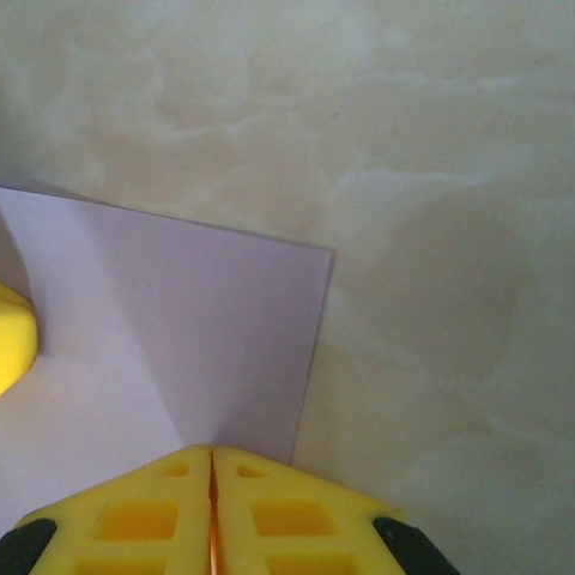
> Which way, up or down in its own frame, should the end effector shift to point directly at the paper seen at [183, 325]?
up
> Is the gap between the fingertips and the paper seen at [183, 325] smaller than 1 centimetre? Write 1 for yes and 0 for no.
0
